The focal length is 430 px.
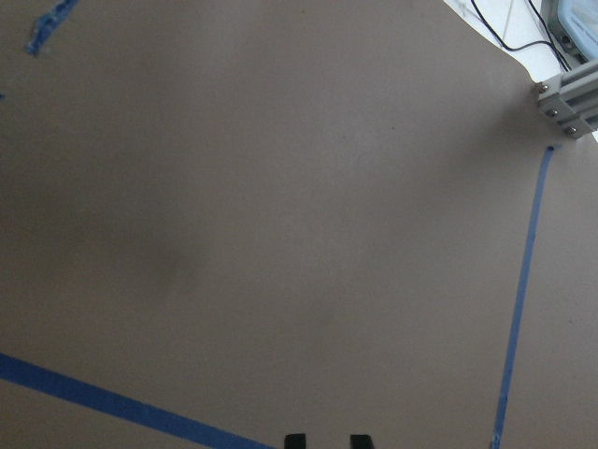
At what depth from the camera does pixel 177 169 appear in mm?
253

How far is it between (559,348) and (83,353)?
1.262 feet

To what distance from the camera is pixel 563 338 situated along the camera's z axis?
39.4 cm

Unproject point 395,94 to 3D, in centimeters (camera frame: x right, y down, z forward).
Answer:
(7.7, -10.7, 34.9)

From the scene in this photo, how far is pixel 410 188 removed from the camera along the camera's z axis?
338 millimetres

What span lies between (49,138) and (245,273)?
12.7cm

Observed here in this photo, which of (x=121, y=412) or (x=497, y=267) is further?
(x=497, y=267)

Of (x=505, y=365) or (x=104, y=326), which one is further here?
(x=505, y=365)

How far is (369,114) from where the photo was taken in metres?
0.332

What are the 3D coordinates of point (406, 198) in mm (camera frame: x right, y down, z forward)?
(83, -22, 334)

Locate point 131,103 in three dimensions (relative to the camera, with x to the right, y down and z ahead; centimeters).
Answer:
(-9.6, -7.1, 24.8)

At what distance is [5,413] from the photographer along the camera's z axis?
0.195m

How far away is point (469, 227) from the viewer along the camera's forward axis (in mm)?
361

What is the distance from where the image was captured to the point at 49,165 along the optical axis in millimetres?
222

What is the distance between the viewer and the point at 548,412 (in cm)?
36.6

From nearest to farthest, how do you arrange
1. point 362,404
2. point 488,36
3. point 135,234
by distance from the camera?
point 135,234
point 362,404
point 488,36

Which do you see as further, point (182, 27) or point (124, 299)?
point (182, 27)

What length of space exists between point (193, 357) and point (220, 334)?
0.019 meters

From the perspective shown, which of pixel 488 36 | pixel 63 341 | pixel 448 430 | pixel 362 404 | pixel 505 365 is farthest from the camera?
pixel 488 36

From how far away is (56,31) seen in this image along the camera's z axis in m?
0.236

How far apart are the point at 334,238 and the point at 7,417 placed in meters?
0.202

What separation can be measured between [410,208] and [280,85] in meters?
0.133

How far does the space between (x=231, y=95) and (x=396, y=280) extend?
17.1 centimetres
